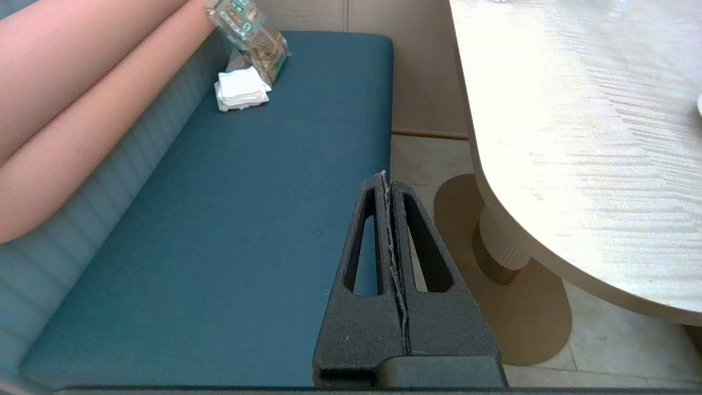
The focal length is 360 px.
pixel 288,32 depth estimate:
133.0 centimeters
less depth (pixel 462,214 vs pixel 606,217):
pixel 606,217
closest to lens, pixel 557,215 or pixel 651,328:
pixel 557,215
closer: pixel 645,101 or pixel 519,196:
pixel 519,196
